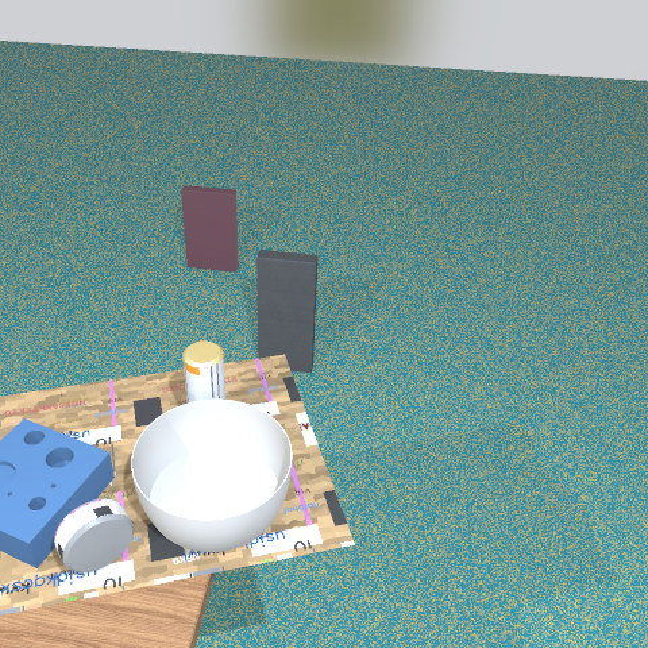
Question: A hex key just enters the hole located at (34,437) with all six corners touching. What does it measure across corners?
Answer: Approximately 26 millimetres

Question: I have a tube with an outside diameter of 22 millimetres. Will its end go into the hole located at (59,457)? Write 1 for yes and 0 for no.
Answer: 1

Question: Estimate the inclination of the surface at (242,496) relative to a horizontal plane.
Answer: Approximately 0°

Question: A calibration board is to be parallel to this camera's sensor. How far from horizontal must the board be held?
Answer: Approximately 52°

